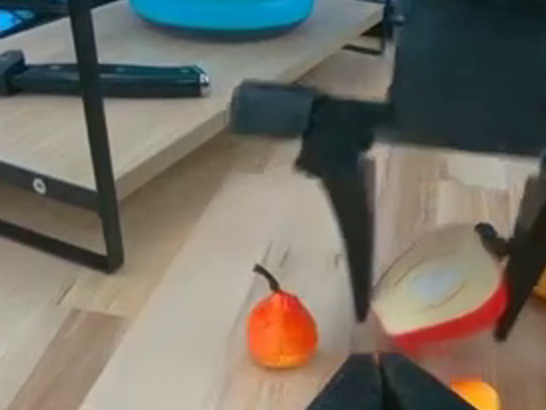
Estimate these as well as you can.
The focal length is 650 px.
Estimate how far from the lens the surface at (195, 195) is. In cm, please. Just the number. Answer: 39.5
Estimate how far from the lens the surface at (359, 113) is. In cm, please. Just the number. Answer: 25.7
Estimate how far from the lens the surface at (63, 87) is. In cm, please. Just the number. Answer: 39.5
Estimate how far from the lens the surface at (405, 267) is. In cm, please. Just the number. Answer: 27.0
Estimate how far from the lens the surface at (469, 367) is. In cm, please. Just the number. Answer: 27.3
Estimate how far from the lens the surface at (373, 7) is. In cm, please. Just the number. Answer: 59.7
